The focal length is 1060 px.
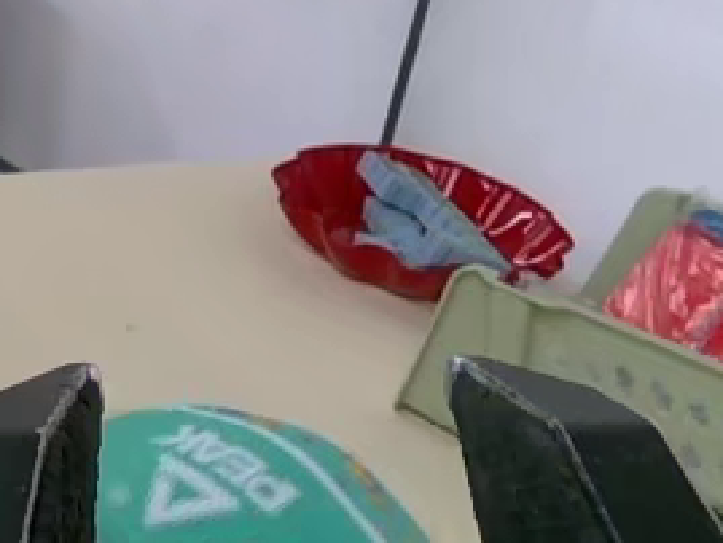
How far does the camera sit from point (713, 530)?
69mm

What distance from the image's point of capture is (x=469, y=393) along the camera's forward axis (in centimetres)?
9.6

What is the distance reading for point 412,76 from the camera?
1.163 meters

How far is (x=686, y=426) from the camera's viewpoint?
1.817 feet

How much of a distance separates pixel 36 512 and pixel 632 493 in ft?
0.129

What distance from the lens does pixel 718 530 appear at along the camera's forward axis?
69 mm

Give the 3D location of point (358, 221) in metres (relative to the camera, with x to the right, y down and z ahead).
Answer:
(-0.004, -0.040, 0.879)

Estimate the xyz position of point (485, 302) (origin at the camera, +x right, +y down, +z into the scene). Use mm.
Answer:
(66, 18, 595)

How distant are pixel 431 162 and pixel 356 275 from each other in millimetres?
198

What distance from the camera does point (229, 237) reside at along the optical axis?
828 millimetres

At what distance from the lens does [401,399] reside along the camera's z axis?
64.8 cm

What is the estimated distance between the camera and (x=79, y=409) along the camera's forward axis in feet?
0.277

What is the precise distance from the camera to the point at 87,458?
3.43 inches

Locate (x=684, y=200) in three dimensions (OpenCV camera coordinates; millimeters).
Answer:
(223, -49, 786)
